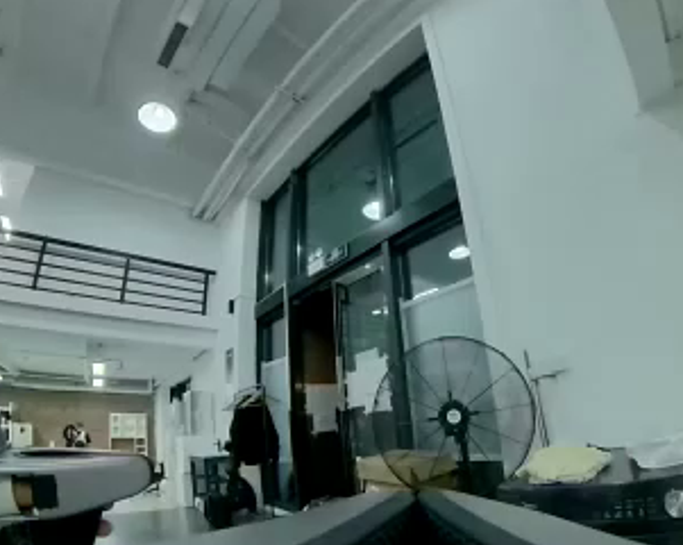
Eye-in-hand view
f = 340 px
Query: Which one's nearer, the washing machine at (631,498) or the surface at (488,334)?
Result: washing machine at (631,498)
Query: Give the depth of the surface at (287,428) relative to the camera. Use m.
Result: 3.668
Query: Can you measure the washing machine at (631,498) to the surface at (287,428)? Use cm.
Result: 363.9
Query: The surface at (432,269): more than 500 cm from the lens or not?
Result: no
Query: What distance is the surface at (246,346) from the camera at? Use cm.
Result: 467.7
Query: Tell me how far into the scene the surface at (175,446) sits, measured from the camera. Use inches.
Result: 189.3
